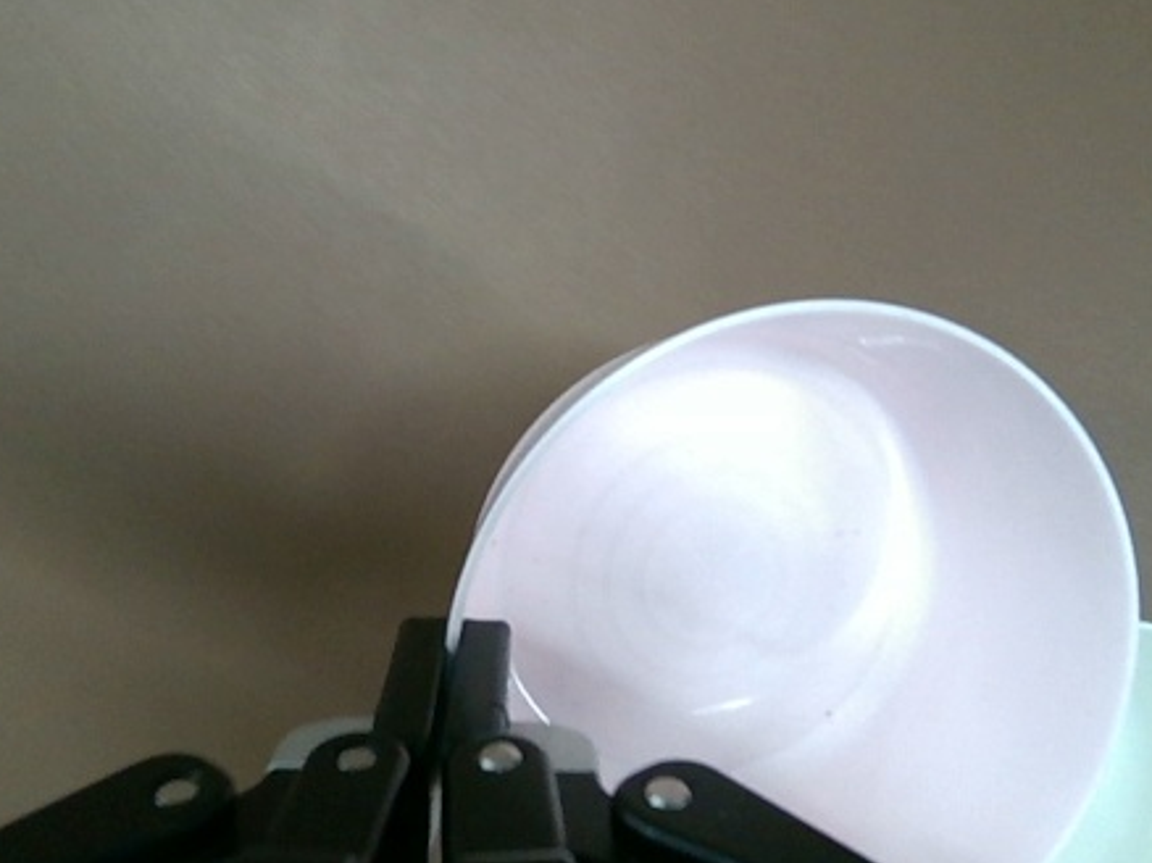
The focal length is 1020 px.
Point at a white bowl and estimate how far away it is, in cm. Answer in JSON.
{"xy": [808, 548], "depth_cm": 19.6}
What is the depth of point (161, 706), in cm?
25.9
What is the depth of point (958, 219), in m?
0.285
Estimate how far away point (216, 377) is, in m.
0.257
